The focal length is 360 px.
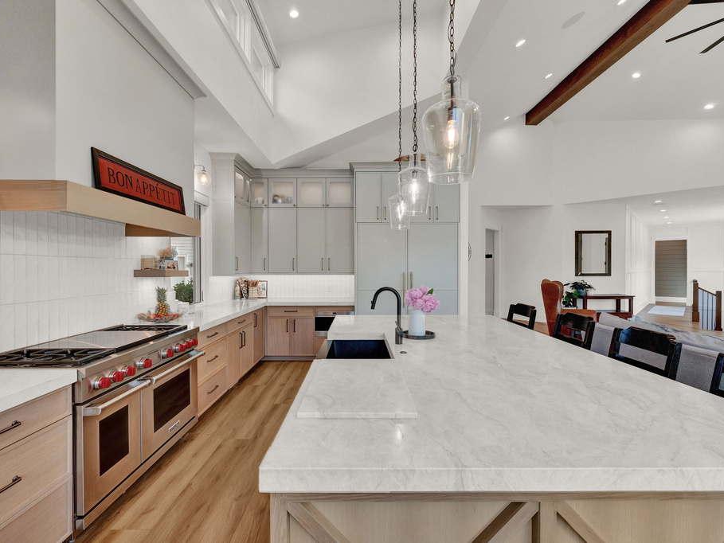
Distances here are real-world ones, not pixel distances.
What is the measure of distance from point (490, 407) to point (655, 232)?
42.4 ft

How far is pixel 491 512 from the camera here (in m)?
0.86

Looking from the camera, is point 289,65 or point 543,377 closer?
point 543,377

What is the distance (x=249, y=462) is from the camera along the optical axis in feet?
7.91

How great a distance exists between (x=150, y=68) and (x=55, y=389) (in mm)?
1997

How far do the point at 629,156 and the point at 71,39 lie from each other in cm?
819

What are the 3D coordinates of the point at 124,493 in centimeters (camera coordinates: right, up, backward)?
(-138, -128, -204)

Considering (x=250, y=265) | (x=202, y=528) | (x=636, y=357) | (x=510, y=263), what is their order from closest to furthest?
(x=202, y=528) < (x=636, y=357) < (x=250, y=265) < (x=510, y=263)

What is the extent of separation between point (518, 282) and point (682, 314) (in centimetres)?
571

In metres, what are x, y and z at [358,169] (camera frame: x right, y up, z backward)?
(-0.06, 1.39, -4.86)

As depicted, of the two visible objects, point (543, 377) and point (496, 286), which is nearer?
point (543, 377)

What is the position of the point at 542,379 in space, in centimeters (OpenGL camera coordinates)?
(69, -41, -138)

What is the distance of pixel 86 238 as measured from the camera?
2.34 meters

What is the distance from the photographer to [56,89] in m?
1.60

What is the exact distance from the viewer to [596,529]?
84 cm

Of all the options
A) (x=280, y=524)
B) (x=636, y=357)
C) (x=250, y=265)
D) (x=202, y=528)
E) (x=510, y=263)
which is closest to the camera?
(x=280, y=524)

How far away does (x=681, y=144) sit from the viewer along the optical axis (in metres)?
6.34

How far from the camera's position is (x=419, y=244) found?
4.85 metres

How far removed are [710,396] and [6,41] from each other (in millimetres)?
3093

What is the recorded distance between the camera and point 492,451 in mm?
830

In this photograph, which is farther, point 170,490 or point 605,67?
point 605,67

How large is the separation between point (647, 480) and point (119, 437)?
226cm

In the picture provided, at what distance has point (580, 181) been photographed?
6981mm
